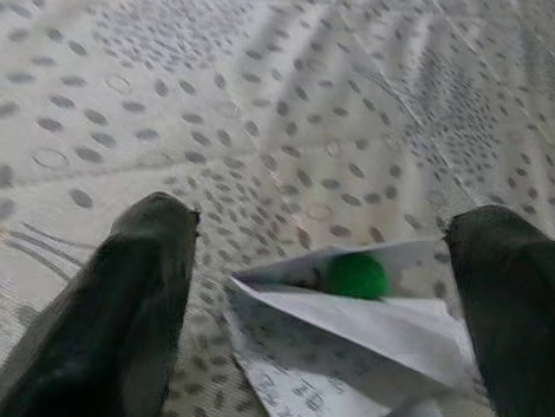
Prompt: camera to the point at (71, 95) distance pls
Response: about 6.9 inches

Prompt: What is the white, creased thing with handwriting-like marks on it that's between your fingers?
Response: It looks like a folded piece of paper with writing on it.

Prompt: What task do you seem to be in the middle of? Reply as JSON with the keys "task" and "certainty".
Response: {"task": "reaching for or handling the folded paper with the green item in it", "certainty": "medium"}

Prompt: Distance of the crumpled white paper at (347, 333) from the lens?
Response: about 5.3 inches

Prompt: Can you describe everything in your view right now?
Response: Two dark gripper fingers come in from the lower left and right. Between them is a folded white paper with writing on it, holding a round green object. Underneath is a pale fabric patterned with grey ovals and curved lines.

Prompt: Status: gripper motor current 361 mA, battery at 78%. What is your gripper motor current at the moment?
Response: 361 mA

